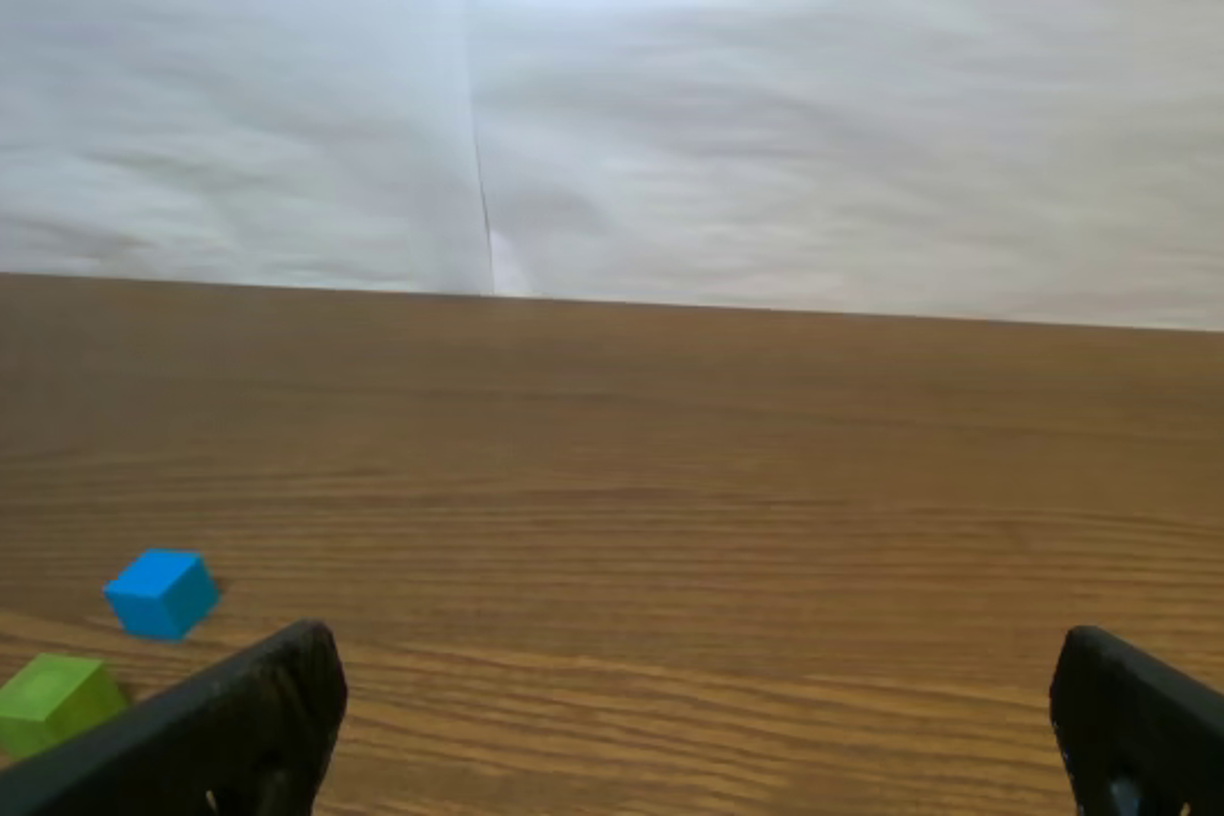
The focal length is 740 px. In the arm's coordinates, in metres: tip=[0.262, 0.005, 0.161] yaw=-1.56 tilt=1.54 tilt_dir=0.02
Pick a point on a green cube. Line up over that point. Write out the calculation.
Green cube: at (60, 694)
Spot straight below the gripper: below the picture
Gap right in the picture ~ -0.227 m
Gap up in the picture ~ 0.101 m
Picture right, in the arm's axes = (cos(yaw), sin(yaw)) = (cos(-1.56), sin(-1.56)) = (0.011, -1.000)
Picture up, in the arm's axes = (-sin(yaw), cos(yaw)) = (1.000, 0.011)
Move = gap right * picture right + gap up * picture up = -0.227 * (0.011, -1.000) + 0.101 * (1.000, 0.011) = (0.099, 0.228) m
Goal = tip + move = (0.262, 0.005) + (0.099, 0.228) = (0.361, 0.233) m
Length of the move = sqrt(0.099**2 + 0.228**2) = 0.249 m
Lined up to begin with (within 0.02 m)? 0.249 >= 0.02, so no
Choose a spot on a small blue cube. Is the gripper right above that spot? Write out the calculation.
Small blue cube: at (162, 597)
Spot straight below the gripper: below the picture
Gap right in the picture ~ -0.225 m
Gap up in the picture ~ 0.152 m
Picture right, in the arm's axes = (cos(yaw), sin(yaw)) = (cos(-1.56), sin(-1.56)) = (0.011, -1.000)
Picture up, in the arm's axes = (-sin(yaw), cos(yaw)) = (1.000, 0.011)
Move = gap right * picture right + gap up * picture up = -0.225 * (0.011, -1.000) + 0.152 * (1.000, 0.011) = (0.150, 0.227) m
Goal = tip + move = (0.262, 0.005) + (0.150, 0.227) = (0.412, 0.232) m
Length of the move = sqrt(0.150**2 + 0.227**2) = 0.272 m
Lined up (within 0.02 m)? 0.272 >= 0.02, so no
